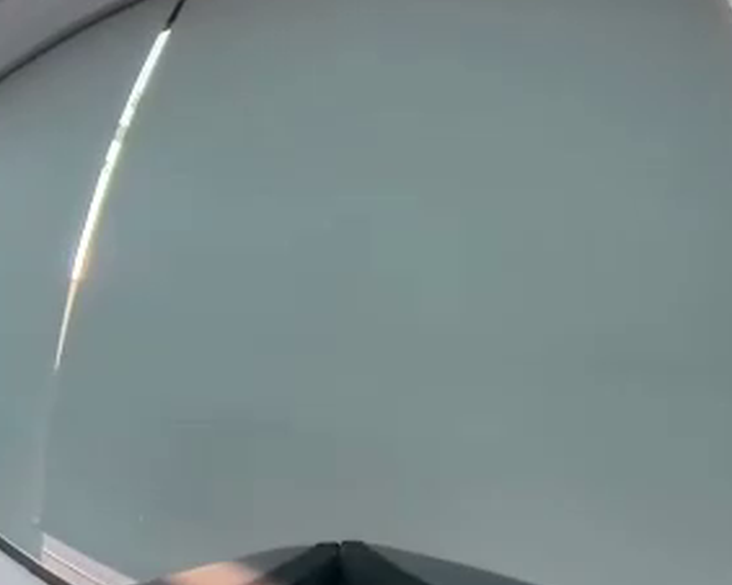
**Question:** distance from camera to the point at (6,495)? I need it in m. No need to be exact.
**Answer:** Depth: 0.77 m.

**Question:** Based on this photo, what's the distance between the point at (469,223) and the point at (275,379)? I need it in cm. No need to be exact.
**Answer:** roughly 46 cm

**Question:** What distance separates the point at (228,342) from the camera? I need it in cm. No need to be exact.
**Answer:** 74 cm, roughly.

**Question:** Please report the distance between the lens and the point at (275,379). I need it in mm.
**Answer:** It's roughly 694 mm from the lens.

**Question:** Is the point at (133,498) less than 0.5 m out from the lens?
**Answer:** No

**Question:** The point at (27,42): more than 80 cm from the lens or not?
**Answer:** Yes

